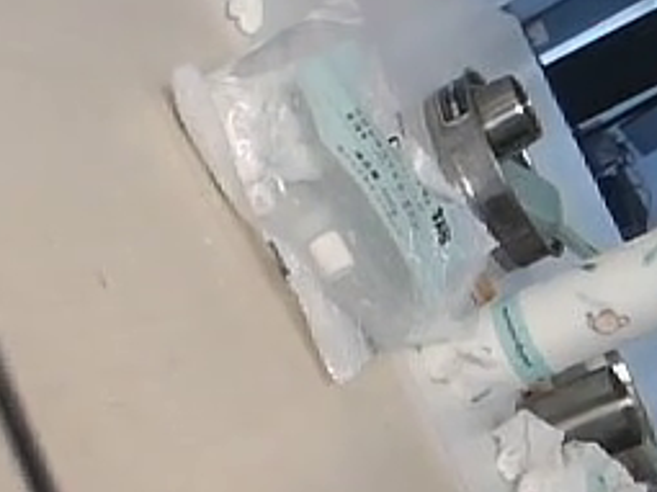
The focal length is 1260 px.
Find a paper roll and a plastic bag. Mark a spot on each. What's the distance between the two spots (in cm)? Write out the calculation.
Paper roll: at (624, 294), depth ≈ 86.1 cm
Plastic bag: at (328, 166), depth ≈ 78.5 cm
Difference in the image plane ≈ 22.2 cm
Depth difference = 86.1 − 78.5 = 7.6 cm
Distance = √(difference in the image plane² + depth difference²) = √(22.2² + 7.6²) = 23.5 cm
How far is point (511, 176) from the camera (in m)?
1.21
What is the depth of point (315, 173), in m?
0.79
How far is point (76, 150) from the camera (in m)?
0.60
